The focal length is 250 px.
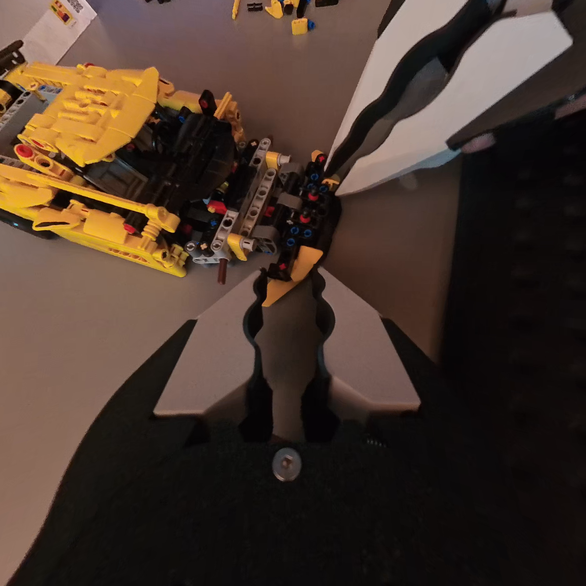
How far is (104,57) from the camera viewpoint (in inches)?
10.48

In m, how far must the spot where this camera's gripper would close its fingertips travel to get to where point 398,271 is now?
0.07

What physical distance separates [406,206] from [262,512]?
181 mm

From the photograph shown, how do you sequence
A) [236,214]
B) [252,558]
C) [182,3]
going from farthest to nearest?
[182,3] > [236,214] > [252,558]

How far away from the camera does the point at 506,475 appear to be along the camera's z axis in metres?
0.10

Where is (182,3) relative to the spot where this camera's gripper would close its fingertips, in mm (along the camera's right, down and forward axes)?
(-128, -319, 130)

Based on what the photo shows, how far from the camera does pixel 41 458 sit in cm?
14.4

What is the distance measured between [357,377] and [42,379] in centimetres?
20.4

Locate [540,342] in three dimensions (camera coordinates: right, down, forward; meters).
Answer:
(0.117, 0.023, 0.116)

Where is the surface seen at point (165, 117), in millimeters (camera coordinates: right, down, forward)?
(-82, -114, 160)

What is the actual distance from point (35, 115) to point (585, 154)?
1.017 ft

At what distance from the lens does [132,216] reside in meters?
0.13

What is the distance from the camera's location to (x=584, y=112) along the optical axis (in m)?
0.15

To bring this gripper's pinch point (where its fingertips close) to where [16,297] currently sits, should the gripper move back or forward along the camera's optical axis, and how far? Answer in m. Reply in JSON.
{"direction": "forward", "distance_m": 0.029}

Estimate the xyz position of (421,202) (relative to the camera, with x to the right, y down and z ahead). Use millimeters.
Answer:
(88, -62, 169)

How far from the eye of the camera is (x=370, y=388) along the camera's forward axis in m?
0.07

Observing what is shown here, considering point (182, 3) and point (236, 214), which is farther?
point (182, 3)

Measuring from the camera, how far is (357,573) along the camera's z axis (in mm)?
38

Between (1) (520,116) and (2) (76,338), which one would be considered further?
(2) (76,338)

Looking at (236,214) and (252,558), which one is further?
(236,214)

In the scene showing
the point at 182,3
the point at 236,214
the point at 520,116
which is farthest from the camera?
the point at 182,3

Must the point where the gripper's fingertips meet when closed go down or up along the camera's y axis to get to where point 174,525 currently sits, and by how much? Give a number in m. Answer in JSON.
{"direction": "down", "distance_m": 0.054}

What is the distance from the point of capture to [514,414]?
0.11 metres

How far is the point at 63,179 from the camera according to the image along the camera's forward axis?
14.3cm

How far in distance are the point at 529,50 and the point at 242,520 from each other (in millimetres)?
162

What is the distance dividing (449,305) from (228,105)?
18.9 centimetres

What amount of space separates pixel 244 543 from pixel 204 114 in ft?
0.65
